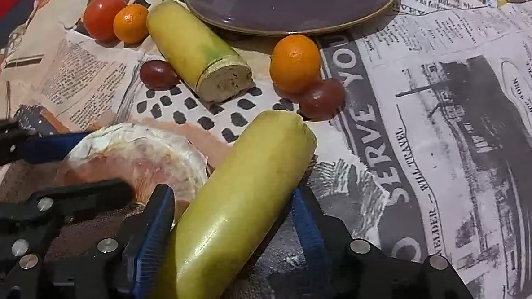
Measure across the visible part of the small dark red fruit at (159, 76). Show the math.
Physical size ≈ 2.1 cm
Edges: (159, 60), (159, 90)
Size in pixels = 90 - 60 = 30 px
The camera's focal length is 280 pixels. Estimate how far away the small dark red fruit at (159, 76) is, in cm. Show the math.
Distance = focal length × physical size / size in pixels = 280 × 2.1 / 30 = 19.6 cm
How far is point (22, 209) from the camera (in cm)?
9.0
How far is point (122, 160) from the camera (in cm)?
14.4
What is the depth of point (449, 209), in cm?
10.4
